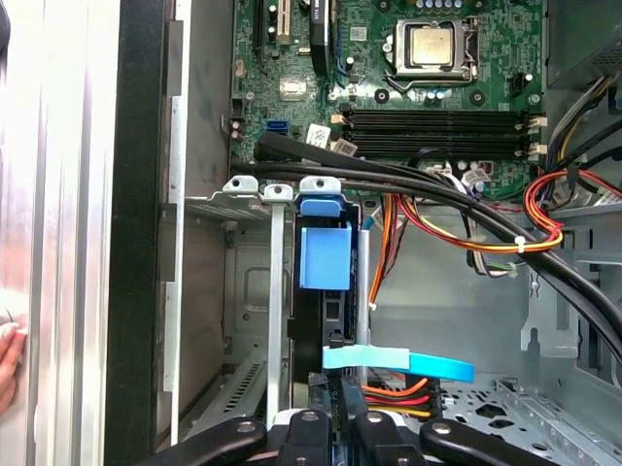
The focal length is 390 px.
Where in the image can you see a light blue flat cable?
[398, 362]

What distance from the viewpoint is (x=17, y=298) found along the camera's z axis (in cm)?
33.0

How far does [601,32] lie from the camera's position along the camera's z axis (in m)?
0.247

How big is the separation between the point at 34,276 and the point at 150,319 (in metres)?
0.254

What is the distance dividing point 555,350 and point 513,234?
92 mm

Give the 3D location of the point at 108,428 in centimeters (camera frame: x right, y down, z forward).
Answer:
(-7.9, 7.4, 14.8)

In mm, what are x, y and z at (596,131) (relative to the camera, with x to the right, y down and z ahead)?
(227, -85, 302)

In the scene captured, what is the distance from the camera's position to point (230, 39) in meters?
0.307

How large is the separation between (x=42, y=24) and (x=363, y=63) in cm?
28.5

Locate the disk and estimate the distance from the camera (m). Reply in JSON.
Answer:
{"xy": [326, 311], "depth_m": 0.168}

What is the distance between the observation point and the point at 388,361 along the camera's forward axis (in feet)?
0.515

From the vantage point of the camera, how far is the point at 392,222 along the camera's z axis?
0.244 metres

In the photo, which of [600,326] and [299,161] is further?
[299,161]

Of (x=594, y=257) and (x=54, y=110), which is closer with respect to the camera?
(x=594, y=257)

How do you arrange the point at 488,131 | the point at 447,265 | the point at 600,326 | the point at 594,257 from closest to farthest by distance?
the point at 600,326, the point at 594,257, the point at 488,131, the point at 447,265

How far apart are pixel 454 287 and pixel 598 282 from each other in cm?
10.9

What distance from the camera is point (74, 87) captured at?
13.12 inches

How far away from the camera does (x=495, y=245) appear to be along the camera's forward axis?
21.8cm

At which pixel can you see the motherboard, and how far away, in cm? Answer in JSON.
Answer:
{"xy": [428, 87], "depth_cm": 30.2}

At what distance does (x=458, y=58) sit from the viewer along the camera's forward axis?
0.977 ft
